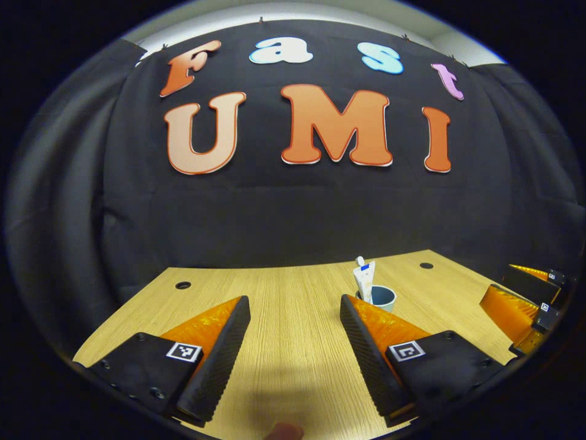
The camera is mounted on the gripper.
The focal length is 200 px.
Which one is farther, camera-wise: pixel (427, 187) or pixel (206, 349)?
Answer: Pixel (427, 187) is the more distant one.
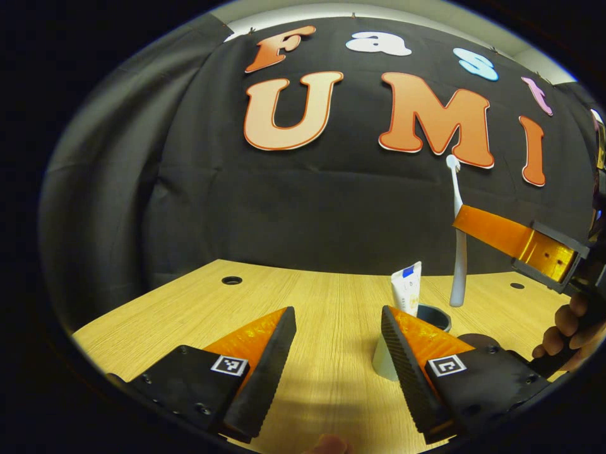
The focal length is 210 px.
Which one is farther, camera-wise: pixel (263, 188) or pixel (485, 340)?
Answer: Pixel (263, 188) is the more distant one.
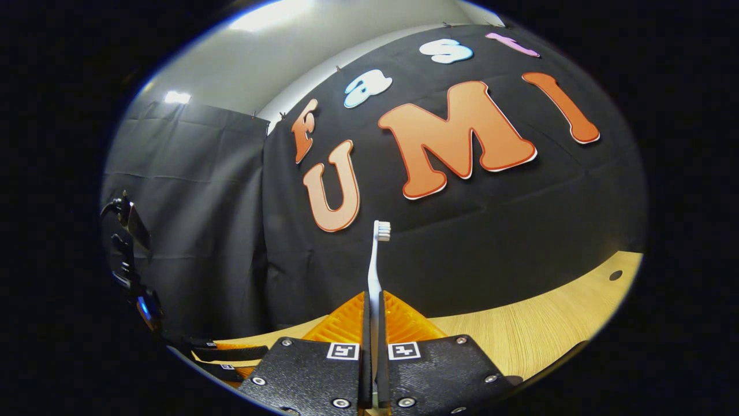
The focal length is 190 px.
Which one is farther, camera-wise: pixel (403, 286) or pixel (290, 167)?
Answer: Pixel (290, 167) is the more distant one.
